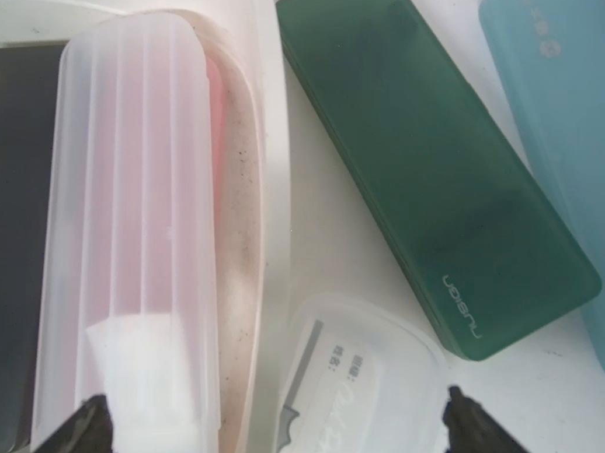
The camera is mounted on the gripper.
In the pointing direction, the distance still to close between the jaws and the teal case at (496, 266) is 8.3cm.
To center on the teal case at (496, 266), the arm must translate right.
